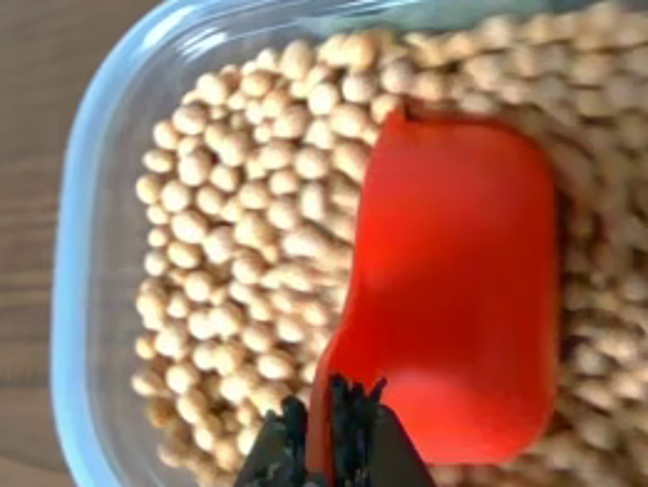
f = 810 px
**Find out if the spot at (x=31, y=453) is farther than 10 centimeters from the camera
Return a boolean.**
true

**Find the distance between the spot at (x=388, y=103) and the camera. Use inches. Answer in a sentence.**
The z-distance from the camera to the spot at (x=388, y=103) is 6.2 inches.

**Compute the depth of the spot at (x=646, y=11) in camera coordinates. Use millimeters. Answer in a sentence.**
The camera is separated from the spot at (x=646, y=11) by 143 millimeters.

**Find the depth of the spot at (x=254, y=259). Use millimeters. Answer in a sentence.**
The spot at (x=254, y=259) is at a depth of 167 millimeters.

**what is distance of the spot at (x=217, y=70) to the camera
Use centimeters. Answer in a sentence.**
Relative to the camera, the spot at (x=217, y=70) sits at a depth of 17.0 centimeters.

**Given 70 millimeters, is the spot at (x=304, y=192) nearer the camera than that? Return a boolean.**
false

